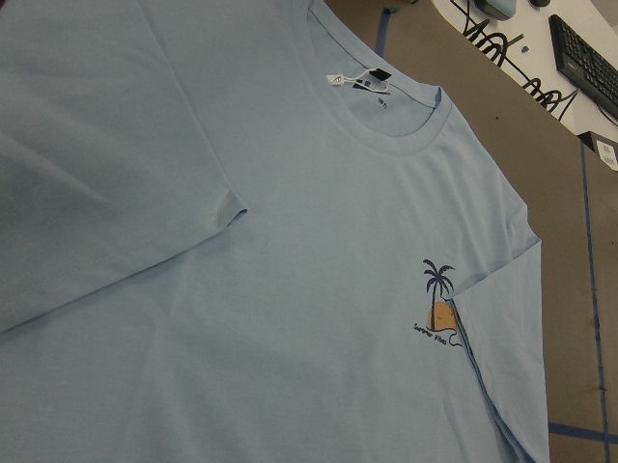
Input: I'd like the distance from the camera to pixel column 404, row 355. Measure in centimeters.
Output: about 34.2 centimeters
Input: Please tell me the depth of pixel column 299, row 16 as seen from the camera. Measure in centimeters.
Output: about 35.6 centimeters
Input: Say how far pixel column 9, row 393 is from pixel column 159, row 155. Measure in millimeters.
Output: about 139 millimeters
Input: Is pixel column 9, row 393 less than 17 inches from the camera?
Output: yes
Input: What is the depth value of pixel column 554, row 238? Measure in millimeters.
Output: about 539 millimeters
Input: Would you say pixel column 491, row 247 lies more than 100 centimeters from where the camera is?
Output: no
